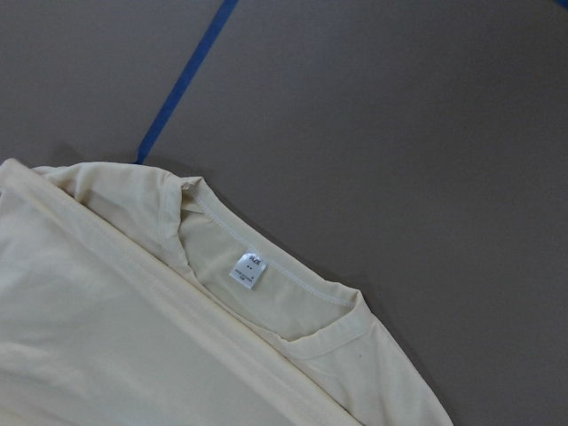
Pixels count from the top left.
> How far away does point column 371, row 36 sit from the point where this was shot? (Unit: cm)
28.3 centimeters
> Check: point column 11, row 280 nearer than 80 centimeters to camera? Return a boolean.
true
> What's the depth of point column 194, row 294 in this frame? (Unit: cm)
33.2 centimeters
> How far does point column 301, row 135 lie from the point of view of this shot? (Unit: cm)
30.4 centimeters
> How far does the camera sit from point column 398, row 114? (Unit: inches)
11.2 inches
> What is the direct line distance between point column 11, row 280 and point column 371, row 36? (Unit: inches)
15.2 inches
